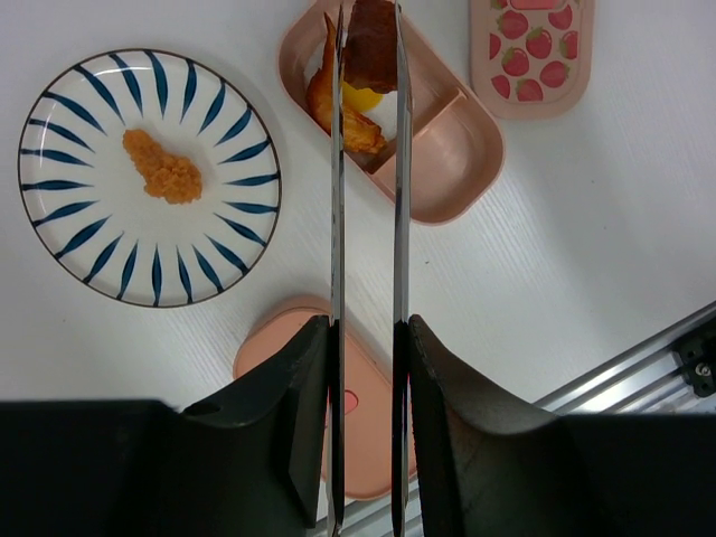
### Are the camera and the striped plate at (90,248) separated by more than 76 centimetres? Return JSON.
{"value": false}

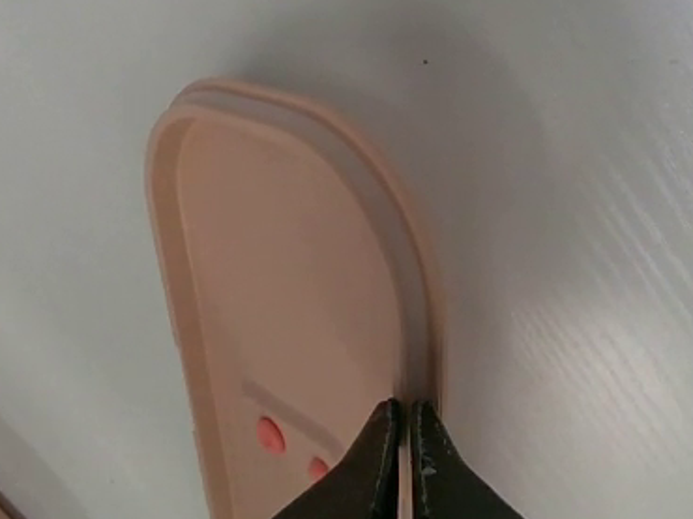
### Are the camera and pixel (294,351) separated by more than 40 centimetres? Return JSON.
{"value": false}

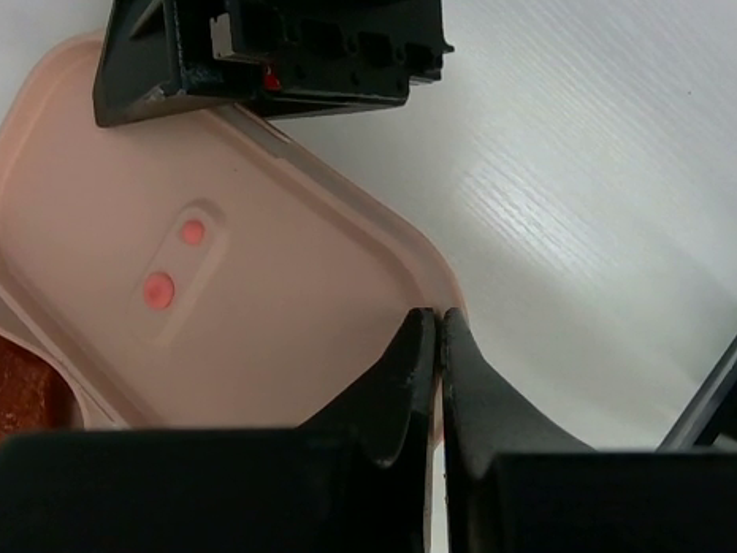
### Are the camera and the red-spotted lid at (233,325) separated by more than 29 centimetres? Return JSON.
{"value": false}

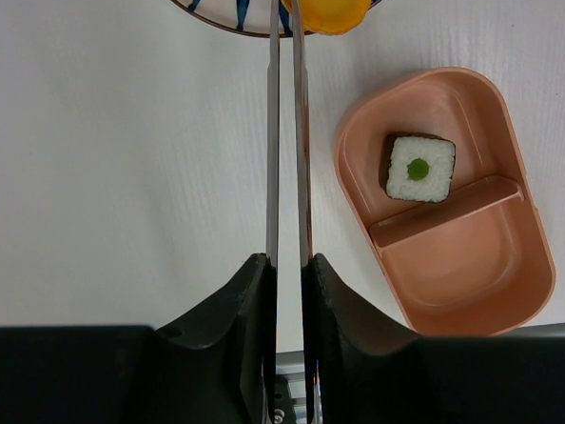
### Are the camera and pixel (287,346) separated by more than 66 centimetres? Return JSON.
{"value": false}

